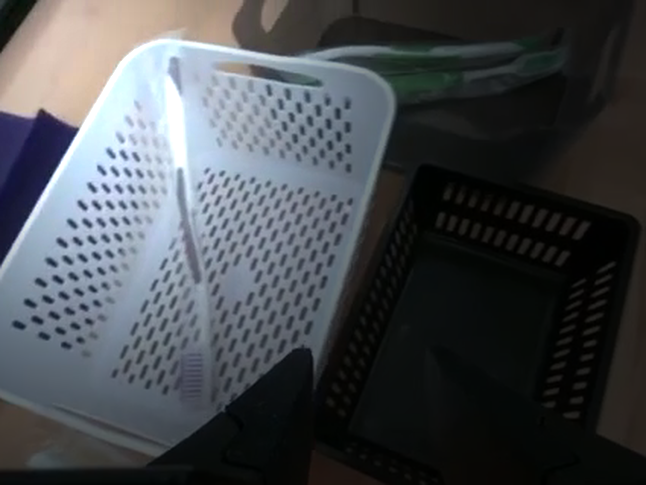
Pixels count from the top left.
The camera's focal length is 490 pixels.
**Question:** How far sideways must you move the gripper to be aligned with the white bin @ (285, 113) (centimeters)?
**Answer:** left 3.1

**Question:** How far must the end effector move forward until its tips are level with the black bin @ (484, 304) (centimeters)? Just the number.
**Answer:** 15.6

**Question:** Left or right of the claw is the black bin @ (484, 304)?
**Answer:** right

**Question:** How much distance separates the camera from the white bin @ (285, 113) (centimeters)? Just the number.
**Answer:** 27.7

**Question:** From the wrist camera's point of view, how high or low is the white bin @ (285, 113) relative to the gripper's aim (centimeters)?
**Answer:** up 4.8

